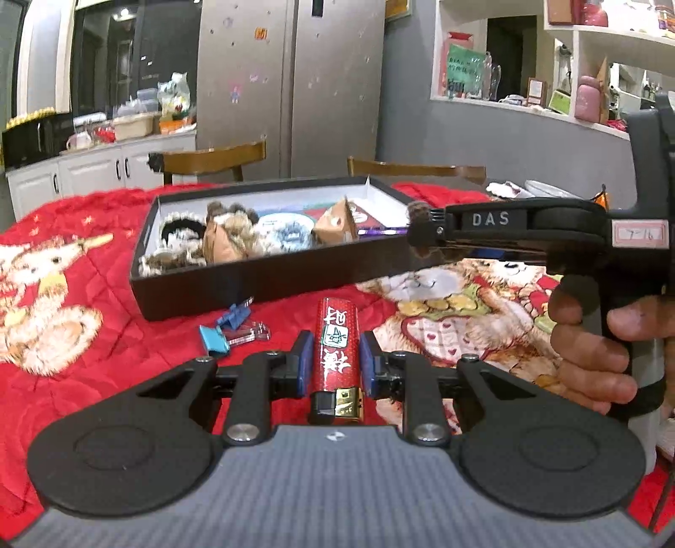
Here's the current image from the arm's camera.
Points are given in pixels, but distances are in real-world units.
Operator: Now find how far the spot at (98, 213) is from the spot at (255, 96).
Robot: 43.4 in
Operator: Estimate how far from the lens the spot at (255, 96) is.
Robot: 50.3 in
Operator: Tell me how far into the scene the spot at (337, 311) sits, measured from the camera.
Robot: 6.0 in
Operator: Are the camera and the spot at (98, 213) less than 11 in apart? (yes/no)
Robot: No
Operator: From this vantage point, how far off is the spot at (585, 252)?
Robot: 5.0 in
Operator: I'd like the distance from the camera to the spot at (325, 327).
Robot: 5.6 in
